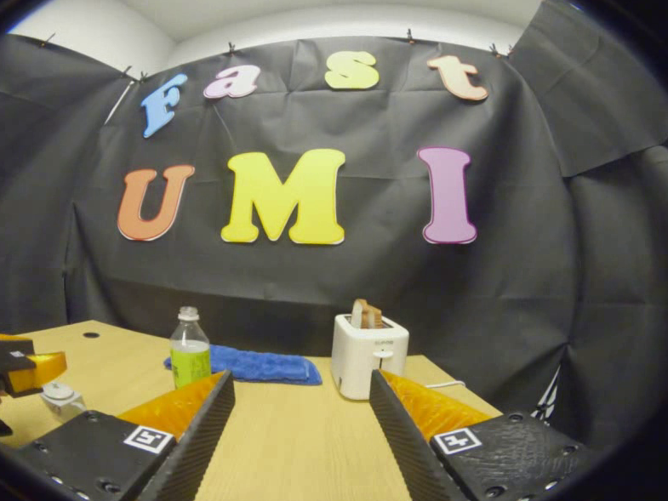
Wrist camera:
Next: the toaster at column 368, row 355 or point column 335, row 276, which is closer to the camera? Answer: The toaster at column 368, row 355.
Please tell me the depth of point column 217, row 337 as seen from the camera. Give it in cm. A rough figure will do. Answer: ~73 cm.
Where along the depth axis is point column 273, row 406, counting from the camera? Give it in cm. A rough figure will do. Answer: ~42 cm.
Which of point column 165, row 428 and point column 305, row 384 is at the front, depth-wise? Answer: Point column 165, row 428.
